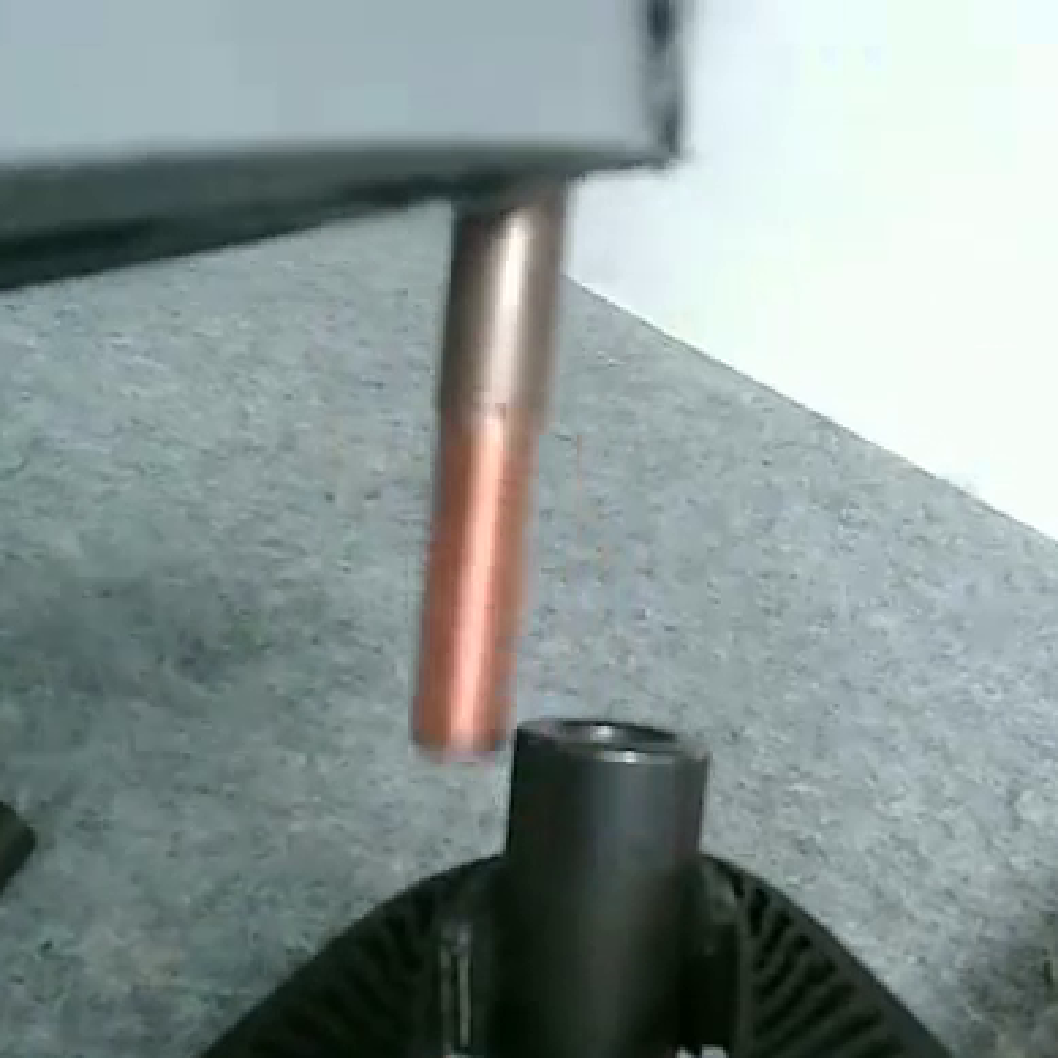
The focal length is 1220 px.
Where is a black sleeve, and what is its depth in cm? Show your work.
Pixel: (602, 912)
Opposite edges: (476, 911), (691, 939)
Span in pixels = √((691 - 476)² + (939 - 911)²) = 217 px
Real span ≈ 2.1 cm
Depth = focal length × real span / span in pixels = 1220 × 2.1 / 217 = 11.8 cm
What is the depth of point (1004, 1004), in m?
0.277
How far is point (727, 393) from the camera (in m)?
0.504
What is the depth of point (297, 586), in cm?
33.3
